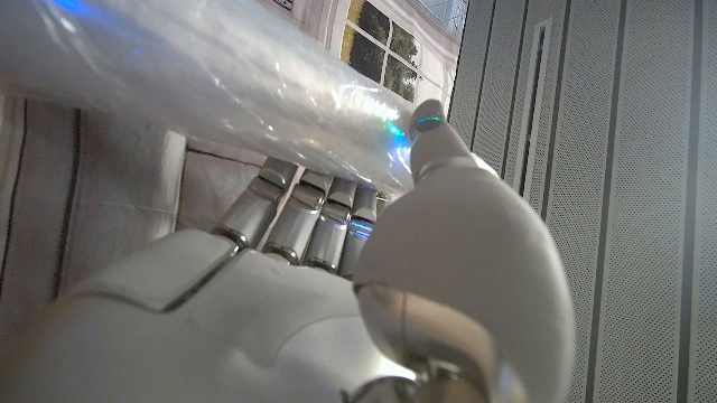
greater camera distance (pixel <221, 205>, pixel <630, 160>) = Pixel <630, 160>
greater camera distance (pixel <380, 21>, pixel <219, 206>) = Pixel <380, 21>
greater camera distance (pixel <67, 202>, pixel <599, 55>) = Pixel <599, 55>
